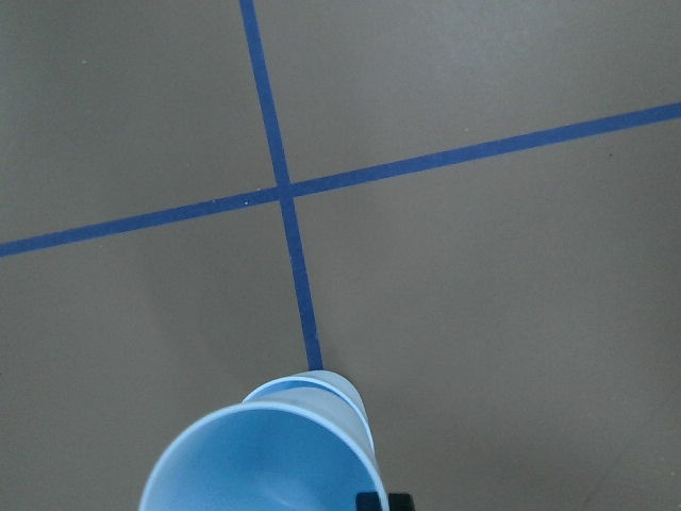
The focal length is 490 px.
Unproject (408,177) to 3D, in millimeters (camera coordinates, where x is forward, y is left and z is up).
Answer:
(333, -46, 52)

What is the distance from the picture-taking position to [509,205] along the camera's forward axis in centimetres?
32.5

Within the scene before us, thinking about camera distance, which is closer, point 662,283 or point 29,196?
point 662,283

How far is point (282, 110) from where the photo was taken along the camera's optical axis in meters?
0.345

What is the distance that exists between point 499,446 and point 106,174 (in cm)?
33.1

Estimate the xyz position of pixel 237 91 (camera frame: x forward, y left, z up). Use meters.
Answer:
(0.349, 0.073, 0.116)

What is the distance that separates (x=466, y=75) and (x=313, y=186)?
128 mm

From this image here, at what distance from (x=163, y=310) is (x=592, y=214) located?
0.298m

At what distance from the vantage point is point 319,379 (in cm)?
30.9

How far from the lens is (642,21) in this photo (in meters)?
0.321

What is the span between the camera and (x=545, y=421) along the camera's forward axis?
31.5 cm

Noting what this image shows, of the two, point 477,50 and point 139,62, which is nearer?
point 477,50

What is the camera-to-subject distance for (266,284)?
340 millimetres

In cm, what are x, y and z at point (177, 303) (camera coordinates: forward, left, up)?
(34.6, 11.5, -3.5)

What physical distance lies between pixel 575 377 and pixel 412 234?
0.138m

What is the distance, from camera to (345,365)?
331 millimetres

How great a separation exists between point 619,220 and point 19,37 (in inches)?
17.77

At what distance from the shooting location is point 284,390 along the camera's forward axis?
32.5cm

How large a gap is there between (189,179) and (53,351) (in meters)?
0.160

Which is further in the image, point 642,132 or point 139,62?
point 139,62

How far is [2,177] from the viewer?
0.367m
